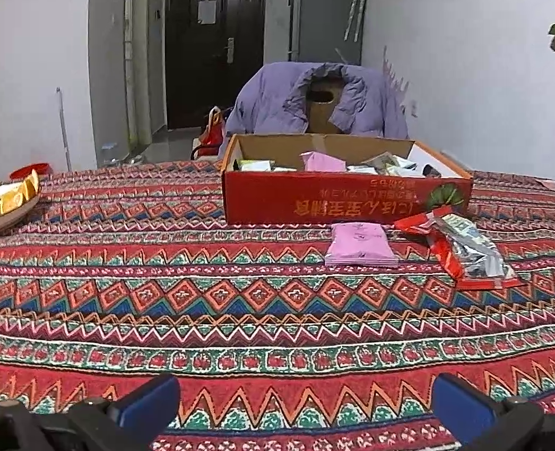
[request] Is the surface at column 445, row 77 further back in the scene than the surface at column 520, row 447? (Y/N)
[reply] Y
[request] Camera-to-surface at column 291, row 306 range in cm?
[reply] 34.7
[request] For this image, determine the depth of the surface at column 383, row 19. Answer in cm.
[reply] 234.3
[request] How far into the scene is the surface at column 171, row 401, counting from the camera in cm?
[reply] 12.2
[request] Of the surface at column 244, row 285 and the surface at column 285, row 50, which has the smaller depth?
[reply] surface at column 244, row 285
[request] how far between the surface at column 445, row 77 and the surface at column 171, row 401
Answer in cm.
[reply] 179.5
